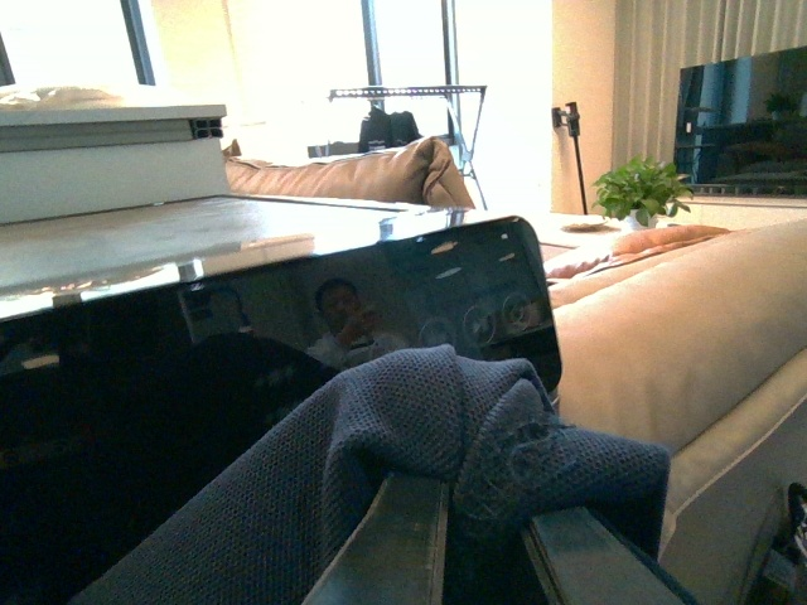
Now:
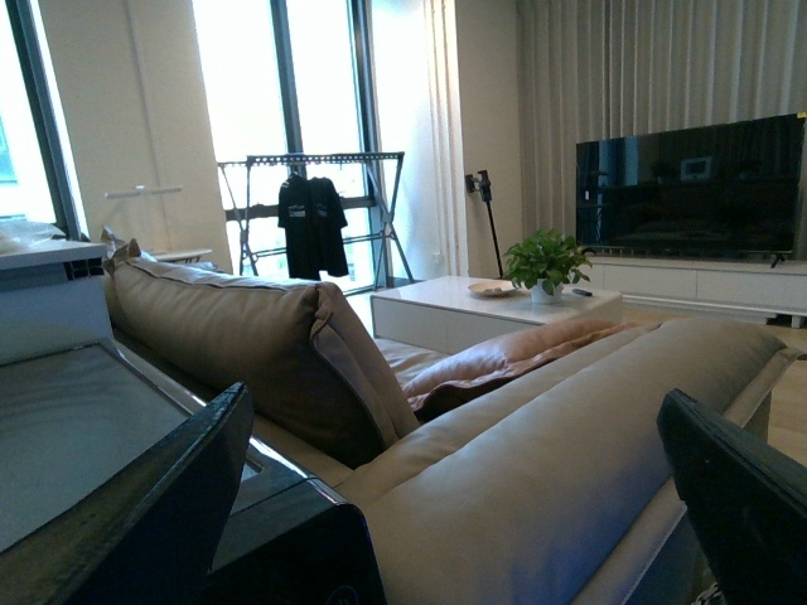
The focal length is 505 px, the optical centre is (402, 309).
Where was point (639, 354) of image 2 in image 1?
[770, 236]
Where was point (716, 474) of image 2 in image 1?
on the gripper
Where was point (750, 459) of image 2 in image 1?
on the gripper
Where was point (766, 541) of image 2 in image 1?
on the gripper
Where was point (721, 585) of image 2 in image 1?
on the gripper
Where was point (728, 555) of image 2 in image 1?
on the gripper
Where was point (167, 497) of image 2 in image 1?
on the gripper
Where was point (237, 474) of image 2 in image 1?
on the gripper
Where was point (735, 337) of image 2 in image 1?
out of view
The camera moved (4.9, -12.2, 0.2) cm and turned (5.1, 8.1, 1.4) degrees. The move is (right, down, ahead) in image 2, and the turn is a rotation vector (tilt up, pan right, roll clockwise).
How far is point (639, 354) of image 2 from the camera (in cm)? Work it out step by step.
Match in image 1: (770, 236)
Lens distortion: small
Without the rotation = (770, 236) rotated by (-5.1, -8.1, -1.4) degrees = (667, 278)
Disparity in y = 278 - 354 = -76 px
Pixels from centre = 278 - 309 = -31 px
Depth = (focal length * move down - pixels from centre * move ahead) / disparity = (505 * (-12.2) - (-31) * 0.2) / (-76) = (-6161 - (-6.2)) / (-76) = -6154.8 / (-76) = 81.0 cm
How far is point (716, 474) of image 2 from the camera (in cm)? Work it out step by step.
Match in image 1: it moves with the camera, so can't triangulate
Estimated depth: about 8.2 cm
